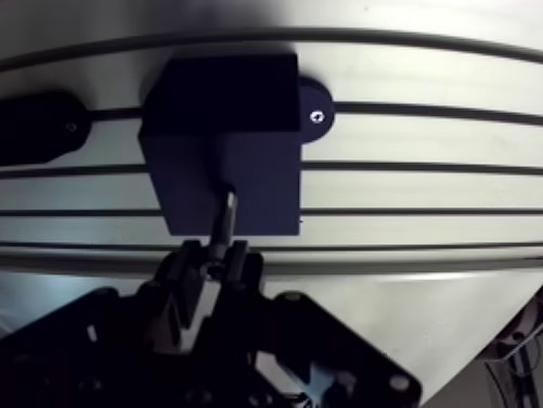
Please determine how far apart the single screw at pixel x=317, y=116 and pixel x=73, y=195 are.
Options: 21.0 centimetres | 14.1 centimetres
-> 21.0 centimetres
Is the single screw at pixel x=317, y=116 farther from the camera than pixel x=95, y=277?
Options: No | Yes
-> No
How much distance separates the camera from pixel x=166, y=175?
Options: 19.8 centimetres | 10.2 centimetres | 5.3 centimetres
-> 19.8 centimetres
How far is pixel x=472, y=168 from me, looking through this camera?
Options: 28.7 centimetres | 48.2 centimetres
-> 28.7 centimetres
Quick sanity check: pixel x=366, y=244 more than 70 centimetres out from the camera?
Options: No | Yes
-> No
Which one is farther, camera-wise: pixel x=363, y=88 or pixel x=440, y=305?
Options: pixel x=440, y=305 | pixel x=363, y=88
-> pixel x=440, y=305
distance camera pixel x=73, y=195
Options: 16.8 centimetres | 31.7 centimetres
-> 31.7 centimetres
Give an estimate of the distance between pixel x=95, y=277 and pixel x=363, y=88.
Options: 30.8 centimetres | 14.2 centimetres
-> 30.8 centimetres
